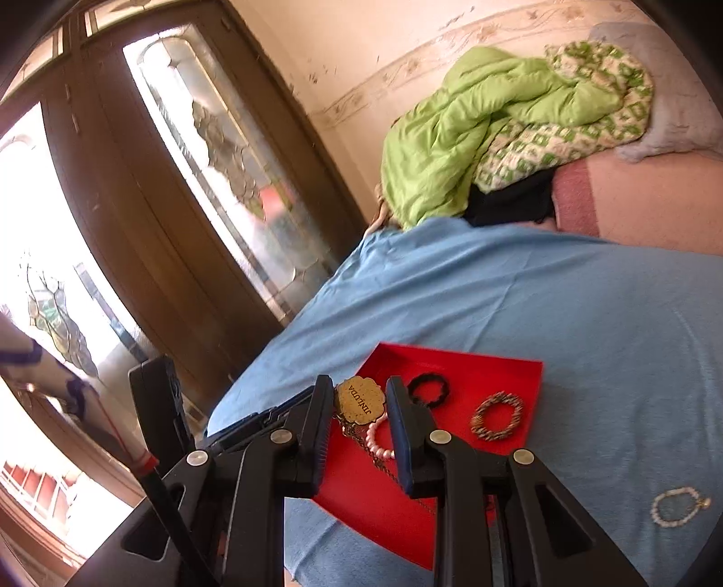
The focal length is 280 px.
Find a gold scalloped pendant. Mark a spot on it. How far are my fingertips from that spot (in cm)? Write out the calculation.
Where the fingertips would meet: pixel (359, 388), depth ≈ 12.9 cm
Gold scalloped pendant: pixel (360, 400), depth ≈ 11.5 cm
Forward = object depth - fingertip depth = 11.5 - 12.9 = -1.4 cm
Right of the fingertips ≈ 0.0 cm
Down from the fingertips ≈ 0.1 cm
Total distance = sqrt(forward^2 + right^2 + down^2) = sqrt((-1.4)^2 + 0.0^2 + 0.1^2) = 1.4 cm
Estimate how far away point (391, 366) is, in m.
0.404
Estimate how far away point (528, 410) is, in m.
0.247
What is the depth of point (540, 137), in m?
0.411
